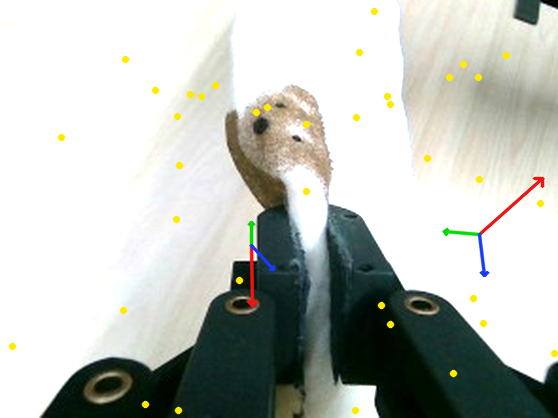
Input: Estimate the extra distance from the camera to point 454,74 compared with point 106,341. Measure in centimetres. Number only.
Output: 12.7
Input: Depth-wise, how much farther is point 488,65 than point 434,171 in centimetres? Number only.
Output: 5.9
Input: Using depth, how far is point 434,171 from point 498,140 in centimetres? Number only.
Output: 6.4
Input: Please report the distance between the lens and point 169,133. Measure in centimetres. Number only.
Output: 26.8
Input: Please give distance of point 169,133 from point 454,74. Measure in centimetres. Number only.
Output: 22.9
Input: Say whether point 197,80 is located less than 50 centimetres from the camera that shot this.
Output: Yes.
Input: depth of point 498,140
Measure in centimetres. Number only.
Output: 30.4
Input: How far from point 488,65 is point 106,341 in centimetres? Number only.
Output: 34.8
